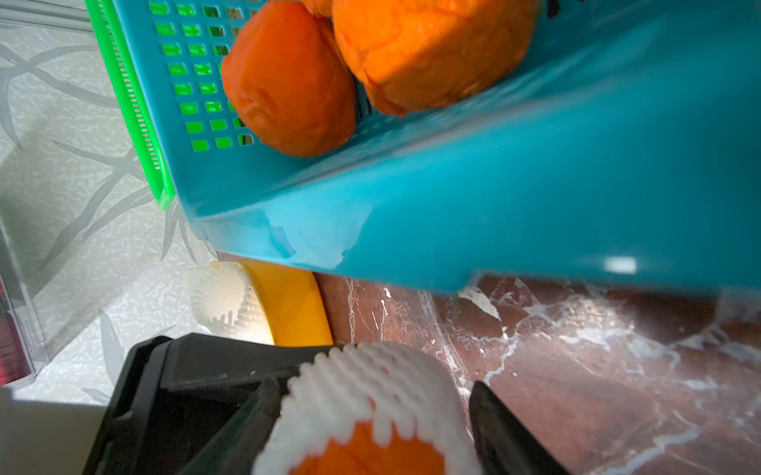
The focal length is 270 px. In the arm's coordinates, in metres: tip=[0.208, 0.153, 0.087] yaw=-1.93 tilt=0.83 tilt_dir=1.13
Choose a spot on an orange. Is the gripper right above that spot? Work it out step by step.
Orange: at (426, 52)
Where the gripper would land: (484, 296)
Error right in the picture ≈ -0.006 m
Error up in the picture ≈ 0.099 m
Picture right, in the arm's axes = (cos(yaw), sin(yaw)) = (cos(-1.93), sin(-1.93)) = (-0.352, -0.936)
Picture up, in the arm's axes = (-sin(yaw), cos(yaw)) = (0.936, -0.352)
Move = error right × picture right + error up × picture up = -0.006 × (-0.352, -0.936) + 0.099 × (0.936, -0.352) = (0.095, -0.029) m
Target = tip + move = (0.208, 0.153) + (0.095, -0.029) = (0.303, 0.124) m
Length of the move = √(0.095² + (-0.029)²) = 0.099 m
Lined up (within 0.02 m)? 0.099 ≥ 0.02, so no
